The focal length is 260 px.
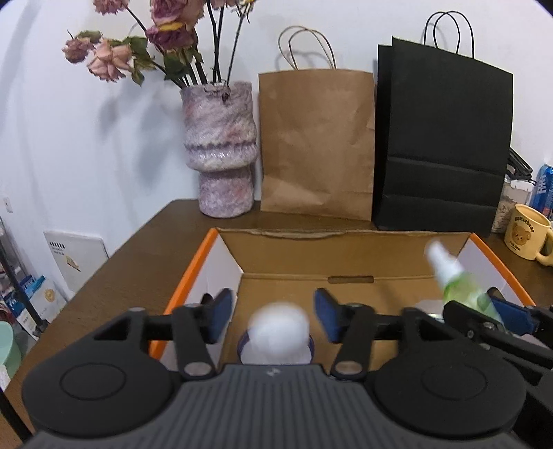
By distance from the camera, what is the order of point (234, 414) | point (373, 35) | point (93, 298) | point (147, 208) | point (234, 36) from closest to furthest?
point (234, 414) < point (93, 298) < point (373, 35) < point (234, 36) < point (147, 208)

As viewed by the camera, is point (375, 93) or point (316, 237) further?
point (375, 93)

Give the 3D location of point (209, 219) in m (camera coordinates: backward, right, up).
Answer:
(-0.482, -0.124, 0.022)

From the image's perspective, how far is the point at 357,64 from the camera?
15.91 inches

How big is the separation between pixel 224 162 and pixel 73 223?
0.731 meters

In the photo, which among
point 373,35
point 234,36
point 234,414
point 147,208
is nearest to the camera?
point 234,414

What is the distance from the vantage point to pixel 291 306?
0.282 metres

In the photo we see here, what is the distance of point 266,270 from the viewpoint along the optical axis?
322 millimetres

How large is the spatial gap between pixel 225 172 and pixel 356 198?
0.240 metres

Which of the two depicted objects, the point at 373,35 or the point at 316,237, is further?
the point at 373,35

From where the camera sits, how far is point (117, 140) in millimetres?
560

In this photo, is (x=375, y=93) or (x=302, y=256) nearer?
(x=302, y=256)

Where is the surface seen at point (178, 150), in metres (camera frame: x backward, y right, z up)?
(-0.552, -0.223, 0.186)

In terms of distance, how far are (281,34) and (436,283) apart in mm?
495

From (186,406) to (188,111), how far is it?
1.416ft

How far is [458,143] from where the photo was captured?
339 mm

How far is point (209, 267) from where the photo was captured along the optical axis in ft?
0.829

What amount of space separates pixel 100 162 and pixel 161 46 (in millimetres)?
474

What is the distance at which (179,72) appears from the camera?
14.10 inches

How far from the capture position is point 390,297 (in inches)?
11.19

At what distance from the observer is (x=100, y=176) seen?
62.0 centimetres

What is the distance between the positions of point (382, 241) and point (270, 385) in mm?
269

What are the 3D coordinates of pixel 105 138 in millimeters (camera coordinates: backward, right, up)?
(-560, -461, 250)
